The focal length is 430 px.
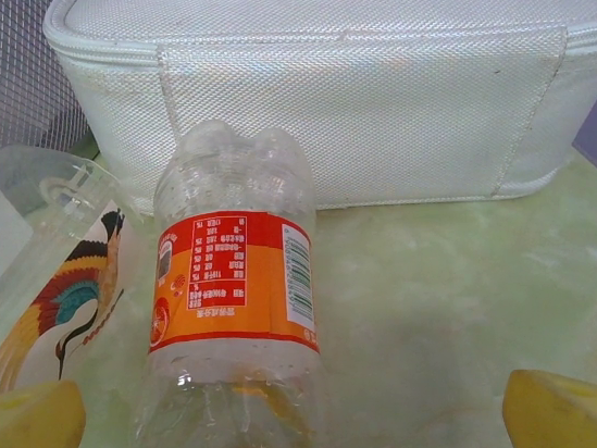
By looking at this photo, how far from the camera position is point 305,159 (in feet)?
0.628

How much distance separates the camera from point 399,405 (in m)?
0.157

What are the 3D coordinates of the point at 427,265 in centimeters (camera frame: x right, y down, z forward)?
(6.1, 2.0, 20.1)

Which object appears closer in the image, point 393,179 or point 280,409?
point 280,409

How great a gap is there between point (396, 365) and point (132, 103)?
5.86 inches

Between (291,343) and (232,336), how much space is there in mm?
17

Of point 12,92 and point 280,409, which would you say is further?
point 12,92

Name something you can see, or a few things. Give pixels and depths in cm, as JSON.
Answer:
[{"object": "crane", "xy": [54, 284], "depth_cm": 12.9}, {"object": "white woven-textured box", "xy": [369, 78], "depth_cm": 16.7}, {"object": "pale green marbled tabletop", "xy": [456, 296], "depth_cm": 19.0}, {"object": "orange-red label", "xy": [234, 284], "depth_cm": 12.1}]

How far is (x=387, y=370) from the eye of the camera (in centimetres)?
16.6

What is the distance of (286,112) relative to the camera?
17.5 cm

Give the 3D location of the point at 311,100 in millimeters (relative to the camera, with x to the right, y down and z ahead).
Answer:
(5, -50, 172)

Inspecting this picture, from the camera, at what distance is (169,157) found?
0.187 m

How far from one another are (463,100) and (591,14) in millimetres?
57

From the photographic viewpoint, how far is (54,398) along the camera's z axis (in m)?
0.082

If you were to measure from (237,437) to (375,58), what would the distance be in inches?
5.43

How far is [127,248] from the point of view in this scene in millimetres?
161

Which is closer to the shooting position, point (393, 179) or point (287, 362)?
point (287, 362)

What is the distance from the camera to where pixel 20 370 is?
11.7 cm
